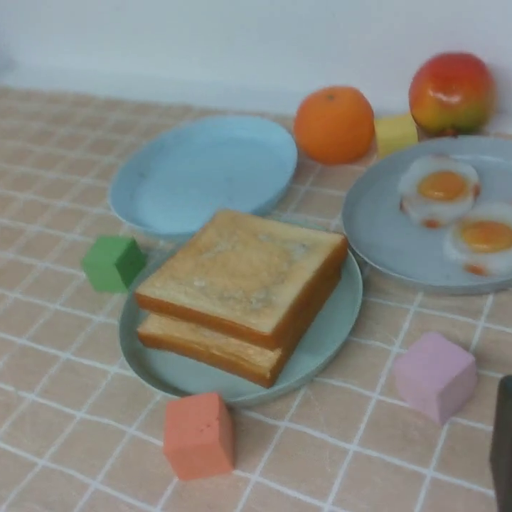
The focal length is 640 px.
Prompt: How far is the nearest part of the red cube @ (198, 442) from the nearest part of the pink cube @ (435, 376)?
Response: 106 millimetres.

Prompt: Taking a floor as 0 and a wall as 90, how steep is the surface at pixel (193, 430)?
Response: 0°.

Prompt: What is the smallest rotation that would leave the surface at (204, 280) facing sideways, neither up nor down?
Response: 86°.

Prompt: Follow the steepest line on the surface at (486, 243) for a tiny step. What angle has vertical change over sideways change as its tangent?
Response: 5°.

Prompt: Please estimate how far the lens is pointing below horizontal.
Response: 40°.

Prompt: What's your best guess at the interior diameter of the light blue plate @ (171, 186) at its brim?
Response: 180 millimetres.

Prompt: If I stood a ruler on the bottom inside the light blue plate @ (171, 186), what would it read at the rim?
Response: 17 millimetres.

